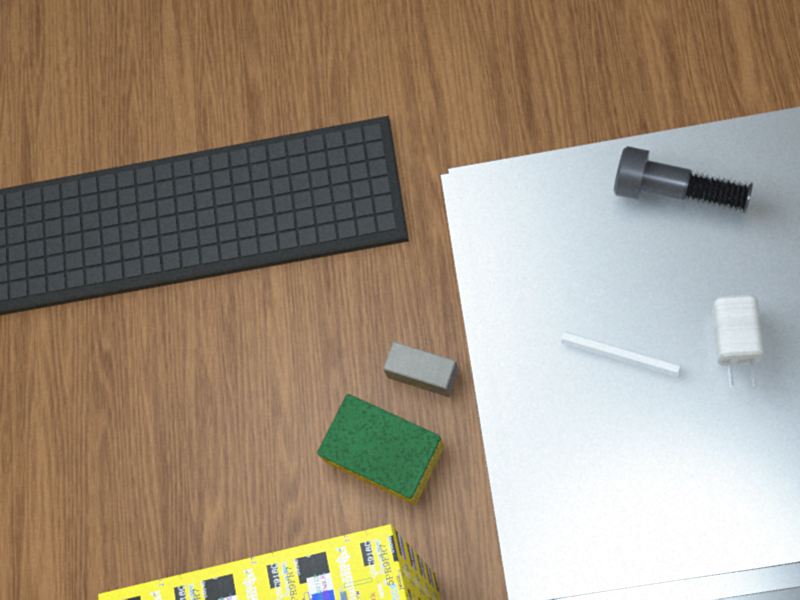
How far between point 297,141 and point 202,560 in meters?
0.407

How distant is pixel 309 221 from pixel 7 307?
30.3 centimetres

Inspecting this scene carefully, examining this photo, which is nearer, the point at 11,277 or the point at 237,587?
the point at 237,587

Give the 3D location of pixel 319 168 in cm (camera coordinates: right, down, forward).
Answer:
(-7.8, -12.7, 121.8)

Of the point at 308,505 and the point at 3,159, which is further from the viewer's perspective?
the point at 3,159

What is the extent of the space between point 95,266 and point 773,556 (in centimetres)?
74.0

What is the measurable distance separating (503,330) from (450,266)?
1.398ft

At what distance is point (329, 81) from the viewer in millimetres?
1265

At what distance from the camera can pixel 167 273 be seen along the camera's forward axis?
3.956 ft

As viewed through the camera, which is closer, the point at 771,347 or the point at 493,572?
the point at 771,347

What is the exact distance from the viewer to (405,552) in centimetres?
87.9

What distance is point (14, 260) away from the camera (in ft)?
4.027

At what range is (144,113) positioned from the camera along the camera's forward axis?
128.0 centimetres

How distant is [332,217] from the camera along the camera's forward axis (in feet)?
3.934

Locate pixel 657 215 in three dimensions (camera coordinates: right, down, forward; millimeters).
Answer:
(158, -52, 774)

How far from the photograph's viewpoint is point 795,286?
0.749 m

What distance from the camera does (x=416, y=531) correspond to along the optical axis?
3.650ft

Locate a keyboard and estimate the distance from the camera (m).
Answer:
[200, 215], 1.217 m

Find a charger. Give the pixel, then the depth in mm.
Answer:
(738, 333), 719 mm
